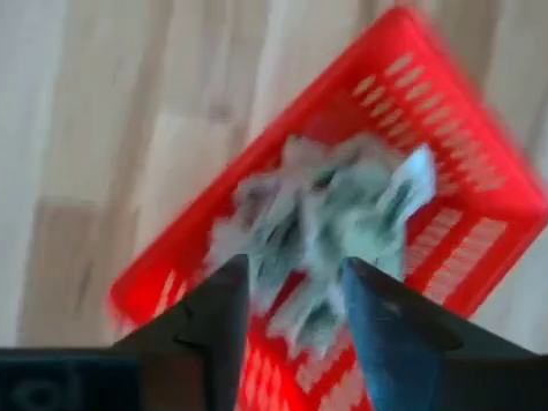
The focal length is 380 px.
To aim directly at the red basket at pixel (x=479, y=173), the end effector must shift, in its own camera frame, up.
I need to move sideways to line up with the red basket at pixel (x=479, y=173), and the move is 9 cm to the right.
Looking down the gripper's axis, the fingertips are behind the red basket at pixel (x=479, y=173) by 7 cm.
